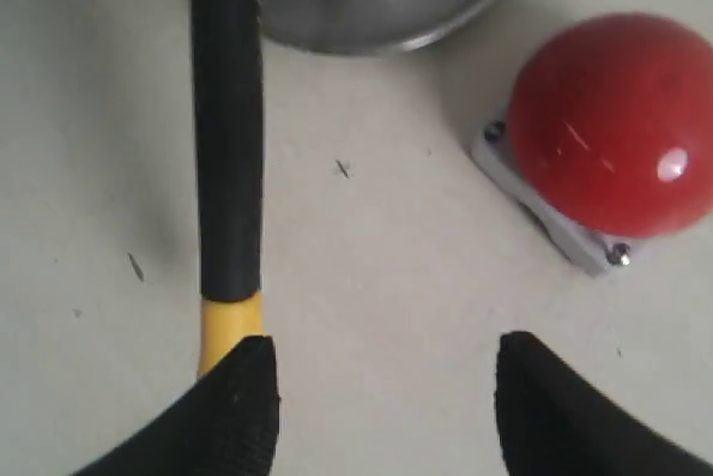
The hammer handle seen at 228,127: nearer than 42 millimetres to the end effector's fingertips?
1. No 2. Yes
1.
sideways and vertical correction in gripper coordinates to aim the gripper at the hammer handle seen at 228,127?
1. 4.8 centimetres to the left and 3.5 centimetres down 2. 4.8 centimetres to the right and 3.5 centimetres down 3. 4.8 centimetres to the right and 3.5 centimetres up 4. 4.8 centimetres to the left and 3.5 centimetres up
4.
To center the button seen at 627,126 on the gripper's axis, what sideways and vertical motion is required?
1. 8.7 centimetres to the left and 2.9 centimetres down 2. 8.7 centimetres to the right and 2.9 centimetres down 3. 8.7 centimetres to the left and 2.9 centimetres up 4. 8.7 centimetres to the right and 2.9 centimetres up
4.
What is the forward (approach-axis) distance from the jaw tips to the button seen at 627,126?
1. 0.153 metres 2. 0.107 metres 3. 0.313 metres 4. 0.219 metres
2.
